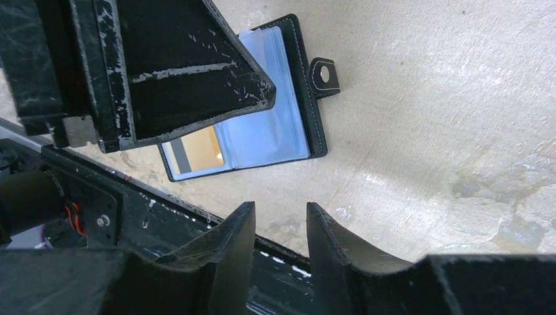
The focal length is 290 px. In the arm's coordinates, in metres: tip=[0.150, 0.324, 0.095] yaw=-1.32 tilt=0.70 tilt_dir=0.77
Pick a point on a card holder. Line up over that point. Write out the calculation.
Card holder: pixel (275, 136)
Where the gripper would land: (321, 173)
Offset right in the image ≈ -0.034 m
Offset up in the image ≈ 0.029 m
Image right, in the arm's axes = (cos(yaw), sin(yaw)) = (cos(-1.32), sin(-1.32)) = (0.248, -0.969)
Image up, in the arm's axes = (-sin(yaw), cos(yaw)) = (0.969, 0.248)
Move = offset right · image right + offset up · image up = -0.034 · (0.248, -0.969) + 0.029 · (0.969, 0.248) = (0.020, 0.040) m
New position = tip + move = (0.150, 0.324) + (0.020, 0.040) = (0.170, 0.364) m
Length of the move = √(0.020² + 0.040²) = 0.045 m
Lined up before moving (within 0.02 m)? 0.045 ≥ 0.02, so no
